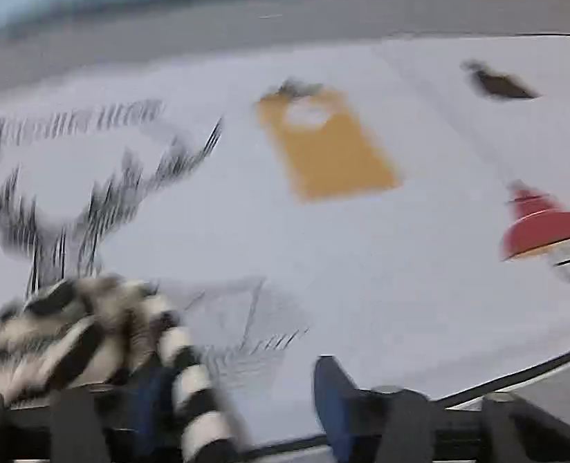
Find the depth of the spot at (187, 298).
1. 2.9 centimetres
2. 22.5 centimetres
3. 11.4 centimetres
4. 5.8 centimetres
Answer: 2
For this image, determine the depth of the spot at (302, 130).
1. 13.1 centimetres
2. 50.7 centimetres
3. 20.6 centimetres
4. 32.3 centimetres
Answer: 4
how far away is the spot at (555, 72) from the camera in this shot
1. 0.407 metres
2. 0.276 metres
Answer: 1
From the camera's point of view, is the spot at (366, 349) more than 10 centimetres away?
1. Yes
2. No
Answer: 1
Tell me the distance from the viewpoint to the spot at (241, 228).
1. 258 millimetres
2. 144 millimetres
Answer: 1
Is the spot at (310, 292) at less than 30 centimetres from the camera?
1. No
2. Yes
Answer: 2
